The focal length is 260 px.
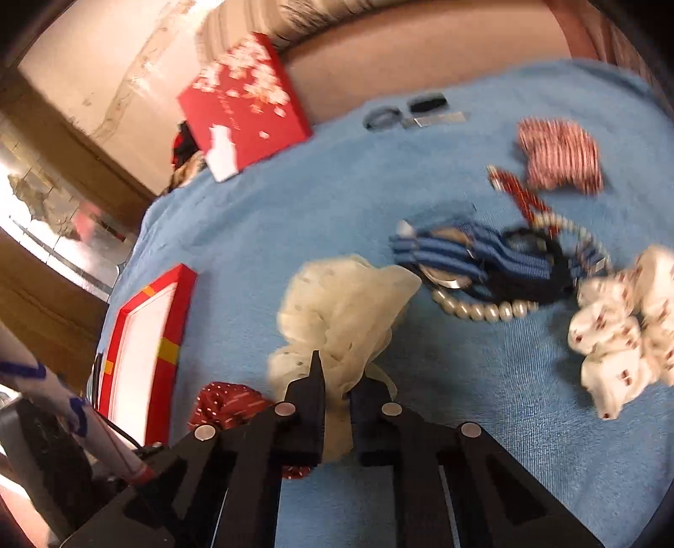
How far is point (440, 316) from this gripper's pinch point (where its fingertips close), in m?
0.07

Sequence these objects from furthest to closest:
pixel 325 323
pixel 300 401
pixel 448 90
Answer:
pixel 448 90 > pixel 325 323 > pixel 300 401

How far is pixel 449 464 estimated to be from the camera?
62mm

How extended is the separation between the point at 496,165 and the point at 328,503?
27.4 centimetres

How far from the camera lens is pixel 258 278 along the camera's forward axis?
234mm

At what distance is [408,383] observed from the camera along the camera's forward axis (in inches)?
5.17

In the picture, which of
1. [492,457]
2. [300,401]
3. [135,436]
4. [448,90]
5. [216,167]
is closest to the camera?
[492,457]

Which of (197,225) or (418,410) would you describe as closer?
(418,410)

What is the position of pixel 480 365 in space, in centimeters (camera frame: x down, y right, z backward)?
(3.9, 7.8, -11.7)

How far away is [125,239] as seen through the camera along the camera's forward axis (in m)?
0.91

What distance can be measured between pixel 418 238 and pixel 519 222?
0.08 meters

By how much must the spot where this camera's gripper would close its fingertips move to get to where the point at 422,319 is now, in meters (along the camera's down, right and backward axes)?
(-0.020, 0.051, -0.017)

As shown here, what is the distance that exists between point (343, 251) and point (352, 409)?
136 mm

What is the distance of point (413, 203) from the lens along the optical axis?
18.9cm

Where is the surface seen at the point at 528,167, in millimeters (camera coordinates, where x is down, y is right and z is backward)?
(-101, 158, -147)

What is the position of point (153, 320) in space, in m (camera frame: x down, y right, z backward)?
(0.040, -0.255, -0.303)

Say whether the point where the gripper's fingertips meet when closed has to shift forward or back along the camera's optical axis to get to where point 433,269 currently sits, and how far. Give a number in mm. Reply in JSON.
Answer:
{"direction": "forward", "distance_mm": 22}

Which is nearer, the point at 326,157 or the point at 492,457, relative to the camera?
the point at 492,457

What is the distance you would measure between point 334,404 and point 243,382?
108 mm

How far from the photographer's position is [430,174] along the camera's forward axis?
195 mm

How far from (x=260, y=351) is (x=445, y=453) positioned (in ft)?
0.52

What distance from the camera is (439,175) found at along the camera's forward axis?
190 mm

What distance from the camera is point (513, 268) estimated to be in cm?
12.4

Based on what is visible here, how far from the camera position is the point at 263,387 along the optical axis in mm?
173

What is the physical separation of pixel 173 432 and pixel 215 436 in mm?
201

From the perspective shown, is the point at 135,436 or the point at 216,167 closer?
the point at 135,436

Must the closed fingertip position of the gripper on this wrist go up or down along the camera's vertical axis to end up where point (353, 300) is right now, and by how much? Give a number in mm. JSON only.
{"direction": "up", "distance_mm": 32}
